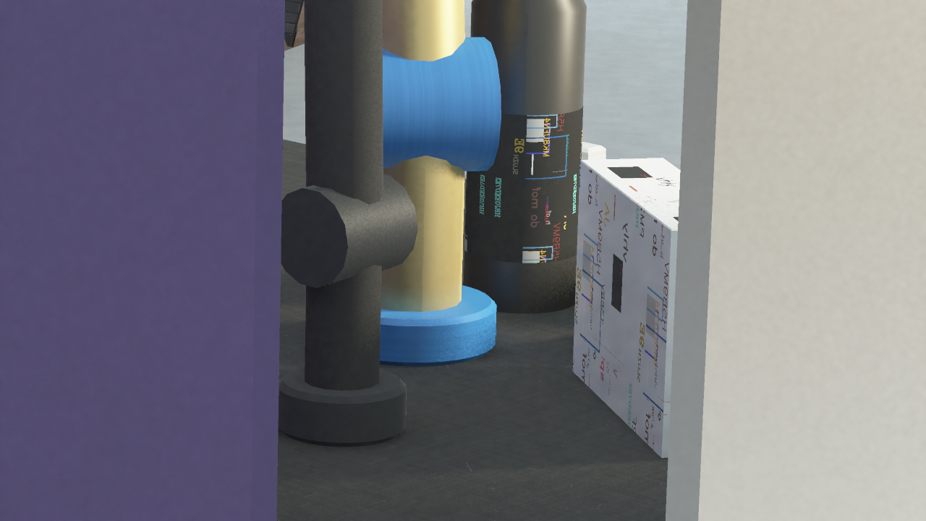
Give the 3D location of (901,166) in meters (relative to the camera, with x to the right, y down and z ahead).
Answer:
(0.221, -0.047, 1.838)

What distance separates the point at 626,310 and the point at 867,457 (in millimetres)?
638

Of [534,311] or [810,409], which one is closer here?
[810,409]

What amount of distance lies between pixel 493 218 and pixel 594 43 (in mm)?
4986

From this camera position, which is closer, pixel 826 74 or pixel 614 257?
pixel 826 74

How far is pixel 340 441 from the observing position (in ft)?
7.95

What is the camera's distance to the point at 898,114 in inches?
71.95

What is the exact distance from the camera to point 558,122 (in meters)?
2.76

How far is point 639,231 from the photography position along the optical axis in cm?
245.4

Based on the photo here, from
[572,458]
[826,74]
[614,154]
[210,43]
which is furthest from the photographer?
[614,154]

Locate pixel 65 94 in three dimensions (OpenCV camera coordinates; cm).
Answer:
(-22.0, -9.2, 201.3)

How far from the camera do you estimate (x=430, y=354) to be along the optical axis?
8.613 ft

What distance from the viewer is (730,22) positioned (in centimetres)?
170.7

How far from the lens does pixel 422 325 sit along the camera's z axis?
8.593 feet

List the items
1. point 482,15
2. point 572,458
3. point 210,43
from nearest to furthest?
1. point 210,43
2. point 572,458
3. point 482,15

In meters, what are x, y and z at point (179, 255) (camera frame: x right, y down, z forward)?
(-0.154, -0.003, 1.973)

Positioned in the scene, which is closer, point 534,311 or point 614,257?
point 614,257

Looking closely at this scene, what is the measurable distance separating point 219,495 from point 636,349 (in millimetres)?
551

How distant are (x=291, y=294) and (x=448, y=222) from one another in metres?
0.23

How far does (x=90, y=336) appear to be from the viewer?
2032 mm

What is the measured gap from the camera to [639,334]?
2.46 meters

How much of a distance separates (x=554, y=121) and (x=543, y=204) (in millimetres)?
64

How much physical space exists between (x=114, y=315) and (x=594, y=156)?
219.7 centimetres
